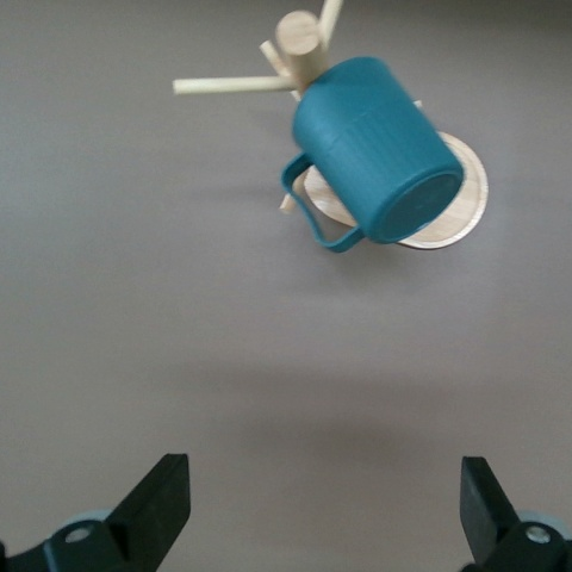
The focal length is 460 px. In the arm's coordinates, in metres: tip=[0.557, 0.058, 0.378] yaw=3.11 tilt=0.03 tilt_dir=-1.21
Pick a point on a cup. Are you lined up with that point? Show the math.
Cup: pixel (359, 128)
Spot straight below the gripper: (352, 324)
Offset right in the picture ≈ 0.013 m
Offset up in the picture ≈ 0.153 m
Picture right, in the arm's axes = (cos(yaw), sin(yaw)) = (cos(3.11), sin(3.11)) = (-1.000, 0.032)
Picture up, in the arm's axes = (-sin(yaw), cos(yaw)) = (-0.032, -1.000)
Move = offset right × picture right + offset up × picture up = 0.013 × (-1.000, 0.032) + 0.153 × (-0.032, -1.000) = (-0.018, -0.153) m
Target = tip + move = (0.557, 0.058) + (-0.018, -0.153) = (0.539, -0.095) m
Distance to move = √((-0.018)² + (-0.153)²) = 0.154 m
Lined up (within 0.02 m)? 0.154 ≥ 0.02, so no
